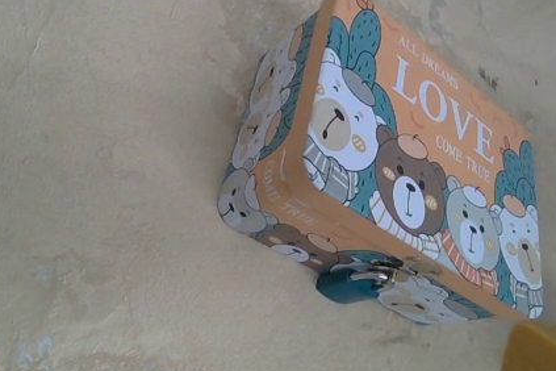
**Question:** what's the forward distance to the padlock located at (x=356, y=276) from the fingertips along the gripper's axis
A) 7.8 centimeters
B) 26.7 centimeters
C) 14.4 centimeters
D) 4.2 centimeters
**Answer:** C) 14.4 centimeters

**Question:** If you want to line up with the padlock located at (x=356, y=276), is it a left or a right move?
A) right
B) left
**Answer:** A) right

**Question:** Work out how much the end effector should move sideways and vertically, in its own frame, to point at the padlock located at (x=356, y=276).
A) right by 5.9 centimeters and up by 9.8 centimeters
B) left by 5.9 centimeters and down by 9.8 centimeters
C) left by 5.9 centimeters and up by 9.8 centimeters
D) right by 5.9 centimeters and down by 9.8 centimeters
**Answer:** D) right by 5.9 centimeters and down by 9.8 centimeters

